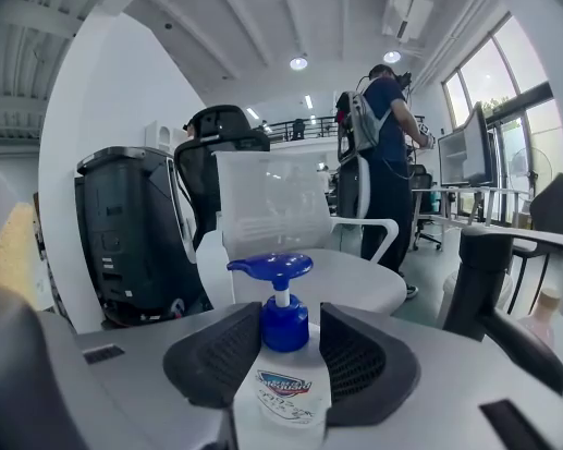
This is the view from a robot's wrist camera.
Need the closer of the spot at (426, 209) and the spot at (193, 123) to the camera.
the spot at (193, 123)
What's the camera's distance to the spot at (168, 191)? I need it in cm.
about 89.9 cm
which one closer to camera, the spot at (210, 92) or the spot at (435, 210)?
the spot at (435, 210)
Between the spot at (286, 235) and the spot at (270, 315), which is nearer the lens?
the spot at (270, 315)
